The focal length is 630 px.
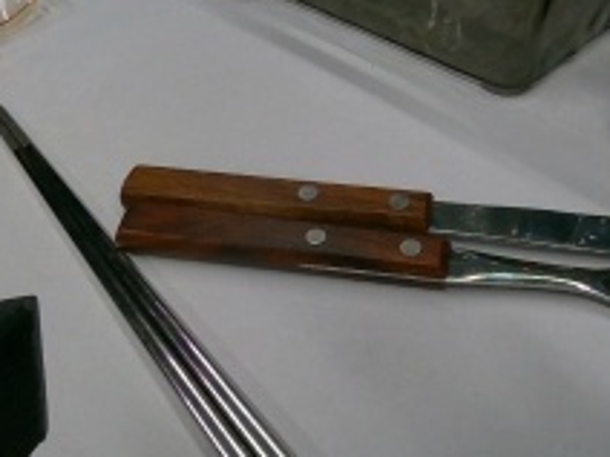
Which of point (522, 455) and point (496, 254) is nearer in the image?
point (522, 455)

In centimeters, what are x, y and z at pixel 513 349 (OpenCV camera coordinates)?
(5.2, 3.1, 15.8)

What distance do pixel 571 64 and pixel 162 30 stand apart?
0.568 feet

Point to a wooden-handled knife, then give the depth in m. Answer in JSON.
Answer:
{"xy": [274, 191], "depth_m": 0.192}

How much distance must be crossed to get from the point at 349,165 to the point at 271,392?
8.7 cm

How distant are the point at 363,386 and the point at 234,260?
5.5 cm

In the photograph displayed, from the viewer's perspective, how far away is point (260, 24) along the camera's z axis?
0.928 ft

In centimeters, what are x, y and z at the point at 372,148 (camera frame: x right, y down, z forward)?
(2.3, -2.7, 21.7)

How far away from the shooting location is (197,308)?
17.5cm

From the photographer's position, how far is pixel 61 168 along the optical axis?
0.224 metres

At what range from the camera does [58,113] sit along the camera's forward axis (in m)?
0.249

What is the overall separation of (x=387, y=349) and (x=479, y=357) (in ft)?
0.075

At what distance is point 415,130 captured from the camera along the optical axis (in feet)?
0.727

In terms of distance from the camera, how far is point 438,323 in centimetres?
16.5

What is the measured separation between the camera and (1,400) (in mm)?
74

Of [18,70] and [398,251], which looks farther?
[18,70]

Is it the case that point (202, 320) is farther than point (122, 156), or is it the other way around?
point (122, 156)

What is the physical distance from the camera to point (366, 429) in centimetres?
14.6

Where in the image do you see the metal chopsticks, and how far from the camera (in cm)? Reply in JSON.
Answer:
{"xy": [199, 389], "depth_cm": 15.7}
